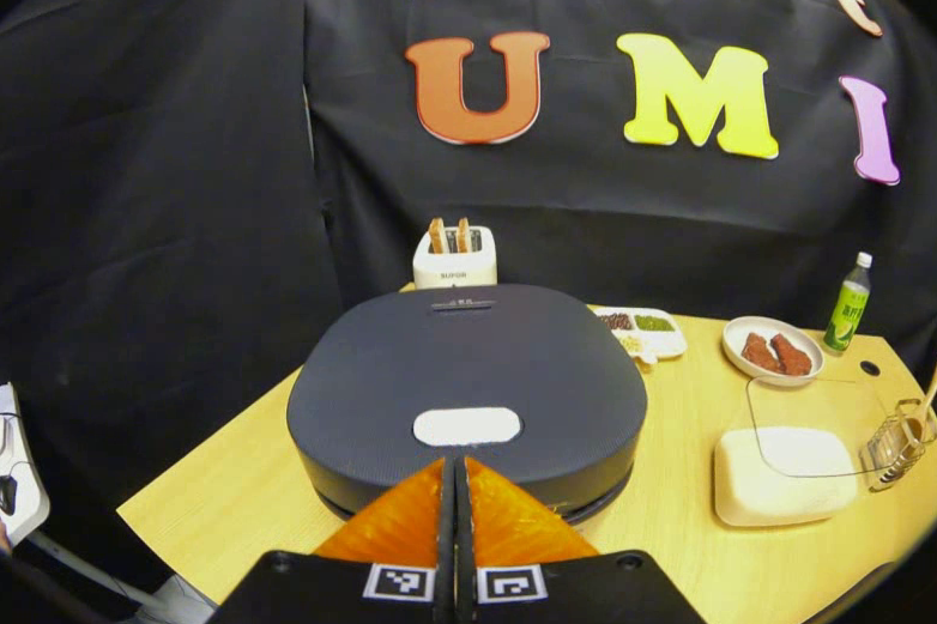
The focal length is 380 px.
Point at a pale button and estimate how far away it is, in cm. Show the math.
Pixel: (465, 426)
Endpoints: (412, 429), (520, 425)
Apparent size = √((520 - 412)² + (429 - 425)²) = 108 px
Real size ≈ 5.2 cm
Depth = focal length · real size / apparent size = 380 · 5.2 / 108 = 18.3 cm
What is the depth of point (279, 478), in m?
0.328
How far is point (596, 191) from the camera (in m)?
0.698
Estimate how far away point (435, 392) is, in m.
0.197
